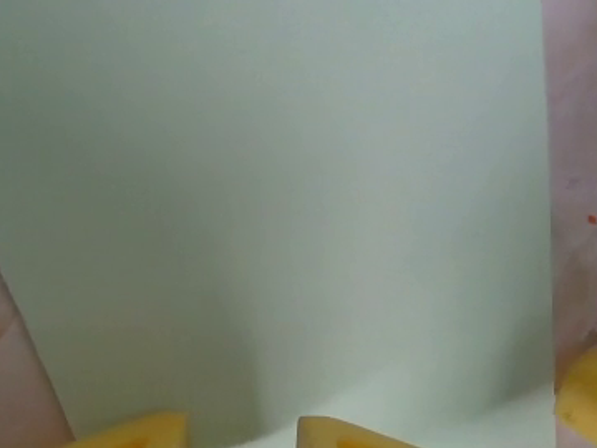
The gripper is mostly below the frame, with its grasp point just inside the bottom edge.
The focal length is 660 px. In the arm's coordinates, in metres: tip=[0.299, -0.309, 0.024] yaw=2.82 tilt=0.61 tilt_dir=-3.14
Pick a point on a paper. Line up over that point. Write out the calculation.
Paper: pixel (234, 85)
Going straight down, the gripper lands at: (213, 416)
Gap right in the picture: about 0.003 m
Gap up in the picture: about 0.051 m
Picture right, in the arm's axes = (cos(yaw), sin(yaw)) = (cos(2.82), sin(2.82)) = (-0.949, 0.316)
Picture up, in the arm's axes = (-sin(yaw), cos(yaw)) = (-0.316, -0.949)
Move = gap right * picture right + gap up * picture up = 0.003 * (-0.949, 0.316) + 0.051 * (-0.316, -0.949) = (-0.019, -0.047) m
Goal = tip + move = (0.299, -0.309) + (-0.019, -0.047) = (0.280, -0.356) m
Distance to move = sqrt((-0.019)^2 + (-0.047)^2) = 0.051 m
Lined up before moving (within 0.02 m)? 0.051 >= 0.02, so no
